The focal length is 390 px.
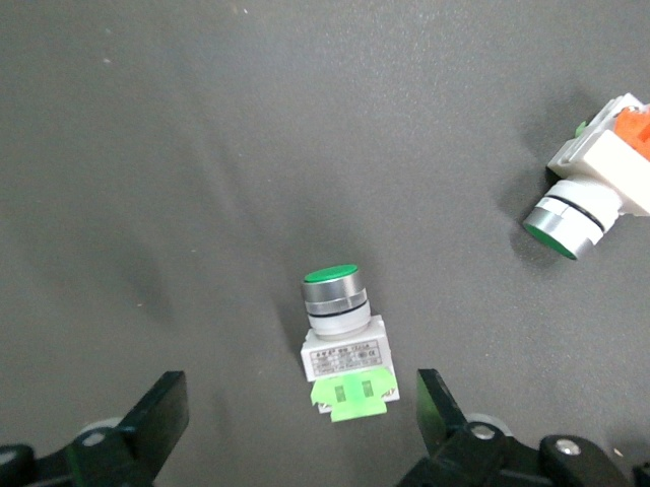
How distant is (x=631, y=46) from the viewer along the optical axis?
168 mm

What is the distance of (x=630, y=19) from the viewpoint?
0.167 m

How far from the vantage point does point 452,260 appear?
18.4 cm

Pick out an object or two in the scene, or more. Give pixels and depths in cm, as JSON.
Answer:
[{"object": "green button", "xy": [342, 336], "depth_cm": 16.5}]

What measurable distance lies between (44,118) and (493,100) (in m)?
0.211

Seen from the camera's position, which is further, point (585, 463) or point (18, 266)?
point (18, 266)

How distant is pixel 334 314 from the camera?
163 millimetres

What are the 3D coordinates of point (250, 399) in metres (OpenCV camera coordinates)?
(-0.039, 0.077, 0.199)

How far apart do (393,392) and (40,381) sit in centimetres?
18.3

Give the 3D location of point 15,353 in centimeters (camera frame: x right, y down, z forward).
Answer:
(-16.3, 5.5, 20.4)

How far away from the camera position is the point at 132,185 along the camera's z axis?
18.9 centimetres

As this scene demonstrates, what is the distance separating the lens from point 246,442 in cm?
20.2

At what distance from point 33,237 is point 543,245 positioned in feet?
0.814

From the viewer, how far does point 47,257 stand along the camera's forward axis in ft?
0.644

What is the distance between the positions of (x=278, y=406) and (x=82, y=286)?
116 millimetres

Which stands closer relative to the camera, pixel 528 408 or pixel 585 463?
pixel 585 463

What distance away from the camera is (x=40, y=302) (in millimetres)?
200
